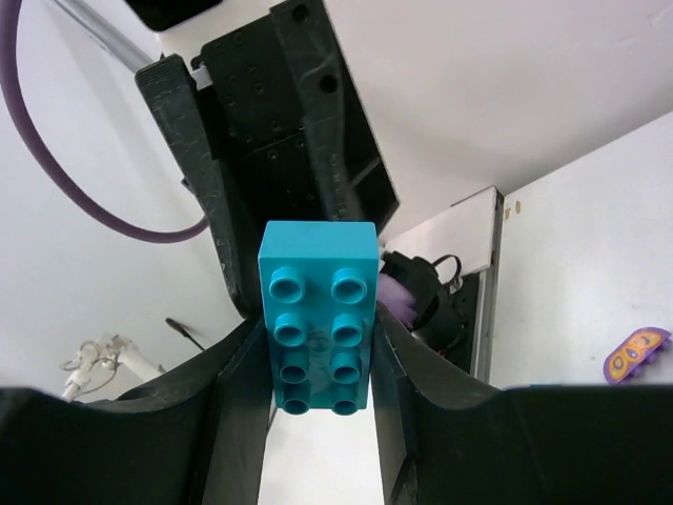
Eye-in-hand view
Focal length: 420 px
The teal eight-stud brick: how wide?
Options: 1.0 centimetres | 0.6 centimetres | 3.1 centimetres | 1.8 centimetres
3.1 centimetres
How much distance separates the camera from the teal eight-stud brick?
Options: 45.6 centimetres | 11.2 centimetres | 22.6 centimetres
11.2 centimetres
